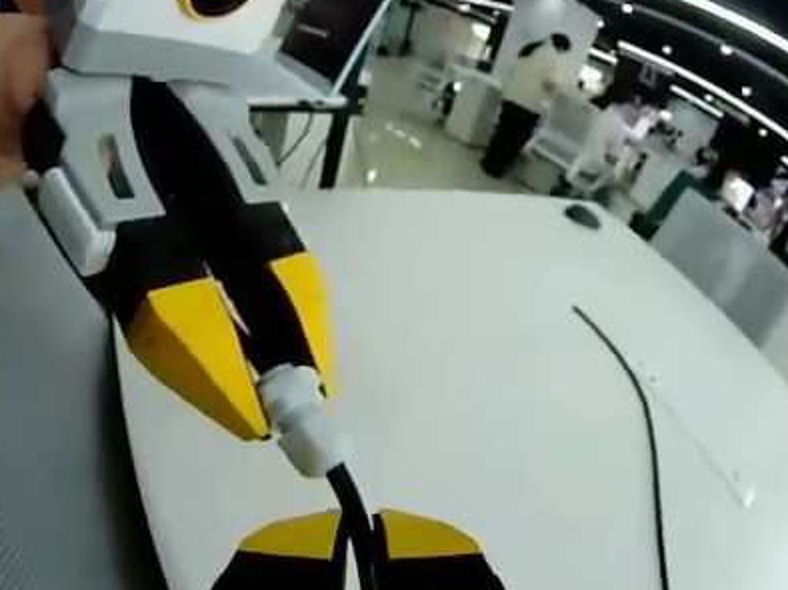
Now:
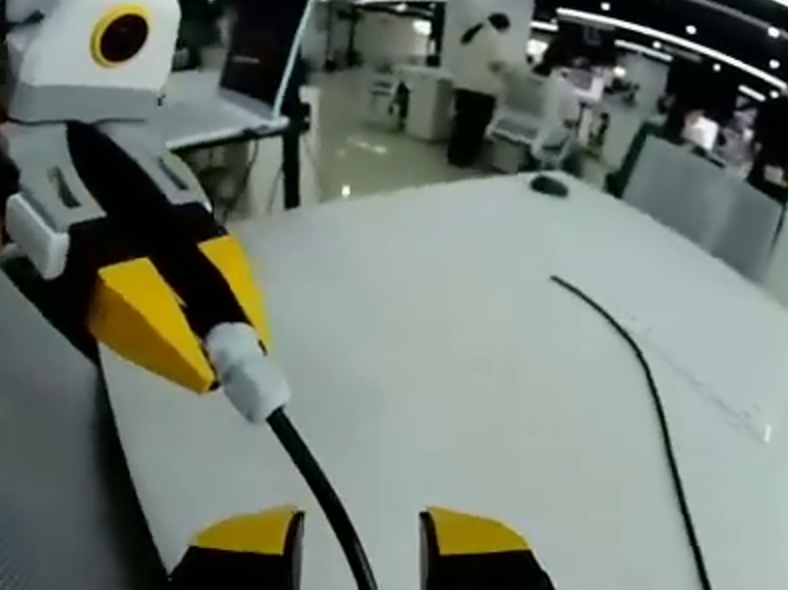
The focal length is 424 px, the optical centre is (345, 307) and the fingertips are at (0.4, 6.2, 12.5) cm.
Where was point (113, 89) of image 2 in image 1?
[195, 45]
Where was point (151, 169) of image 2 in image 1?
[226, 150]
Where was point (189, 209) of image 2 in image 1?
[264, 210]
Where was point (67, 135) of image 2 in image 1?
[131, 94]
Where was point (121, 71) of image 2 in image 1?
[210, 27]
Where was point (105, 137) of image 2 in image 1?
[177, 101]
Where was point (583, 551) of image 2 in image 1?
[561, 581]
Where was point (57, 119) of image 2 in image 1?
[121, 72]
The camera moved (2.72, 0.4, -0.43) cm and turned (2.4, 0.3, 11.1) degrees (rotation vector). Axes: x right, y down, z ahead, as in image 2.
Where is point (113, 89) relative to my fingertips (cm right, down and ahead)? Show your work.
In image 1: (195, 45)
Lens distortion: too large to triangulate
Estimated depth ≈ 14.5 cm
Right of the camera ≈ -10.1 cm
Down from the camera ≈ -9.5 cm
From the fingertips = (right, down, depth) − fingertips = (-10.1, -9.5, 14.5) − (0.4, 6.2, 12.5) = (-10.5, -15.7, 2.0) cm
Is that point where the fingertips would close? no
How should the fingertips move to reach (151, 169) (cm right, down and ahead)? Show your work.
In image 1: (226, 150)
Lens distortion: too large to triangulate
Estimated depth ≈ 15.3 cm
Right of the camera ≈ -7.9 cm
Down from the camera ≈ -5.6 cm
From the fingertips = (right, down, depth) − fingertips = (-7.9, -5.6, 15.3) − (0.4, 6.2, 12.5) = (-8.3, -11.8, 2.8) cm
Is that point where the fingertips would close? no
